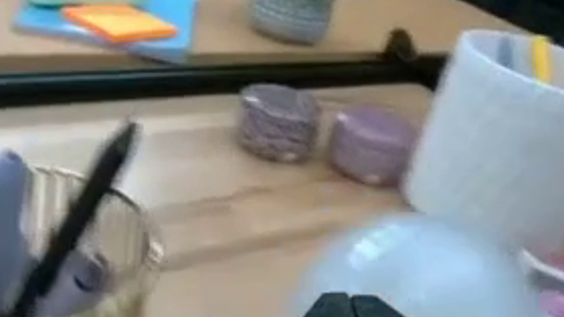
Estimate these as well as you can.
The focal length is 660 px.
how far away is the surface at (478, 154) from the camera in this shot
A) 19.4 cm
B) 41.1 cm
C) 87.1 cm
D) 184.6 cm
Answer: B
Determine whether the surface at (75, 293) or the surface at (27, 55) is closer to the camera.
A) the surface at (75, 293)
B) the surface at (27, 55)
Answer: A
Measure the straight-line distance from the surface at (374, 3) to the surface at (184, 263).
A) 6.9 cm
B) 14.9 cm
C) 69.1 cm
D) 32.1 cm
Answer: C
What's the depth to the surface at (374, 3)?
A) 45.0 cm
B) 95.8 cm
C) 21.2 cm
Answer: B
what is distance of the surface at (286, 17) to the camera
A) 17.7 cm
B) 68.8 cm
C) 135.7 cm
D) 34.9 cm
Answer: B
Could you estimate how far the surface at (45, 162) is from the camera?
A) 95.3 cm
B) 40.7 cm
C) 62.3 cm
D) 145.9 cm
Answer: B
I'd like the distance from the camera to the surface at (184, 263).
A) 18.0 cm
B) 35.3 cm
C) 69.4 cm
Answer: B
